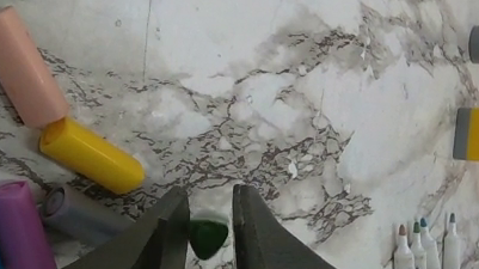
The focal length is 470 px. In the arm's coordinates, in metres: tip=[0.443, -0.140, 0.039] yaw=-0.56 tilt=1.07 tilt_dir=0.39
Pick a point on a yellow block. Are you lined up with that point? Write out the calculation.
Yellow block: pixel (67, 142)
Spot straight below the gripper: (162, 186)
Gap right in the image ≈ -0.041 m
Gap up in the image ≈ 0.019 m
Image right, in the arm's axes = (cos(yaw), sin(yaw)) = (cos(-0.56), sin(-0.56)) = (0.847, -0.531)
Image up, in the arm's axes = (-sin(yaw), cos(yaw)) = (0.531, 0.847)
Move = gap right · image right + gap up · image up = -0.041 · (0.847, -0.531) + 0.019 · (0.531, 0.847) = (-0.025, 0.038) m
New position = tip + move = (0.443, -0.140) + (-0.025, 0.038) = (0.418, -0.102) m
Length of the move = √((-0.025)² + 0.038²) = 0.045 m
Lined up (within 0.02 m)? 0.045 ≥ 0.02, so no
